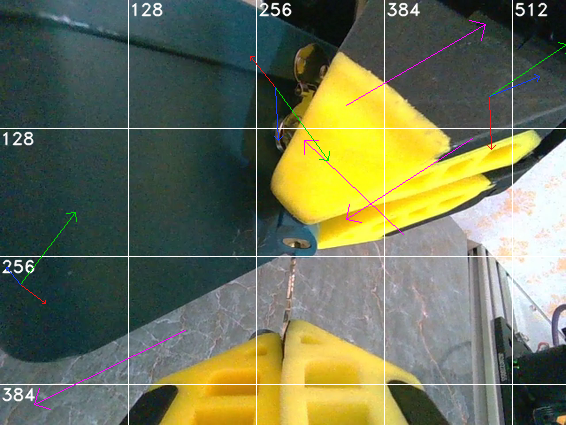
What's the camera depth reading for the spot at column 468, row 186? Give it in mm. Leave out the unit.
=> 100
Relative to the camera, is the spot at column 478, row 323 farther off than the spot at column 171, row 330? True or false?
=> true
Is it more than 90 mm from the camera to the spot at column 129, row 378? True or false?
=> true
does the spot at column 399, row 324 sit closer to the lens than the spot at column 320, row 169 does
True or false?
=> false
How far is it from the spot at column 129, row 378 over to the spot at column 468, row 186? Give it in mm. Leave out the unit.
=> 154
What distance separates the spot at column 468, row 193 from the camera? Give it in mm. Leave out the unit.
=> 106
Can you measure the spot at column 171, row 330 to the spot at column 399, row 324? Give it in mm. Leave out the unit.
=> 221
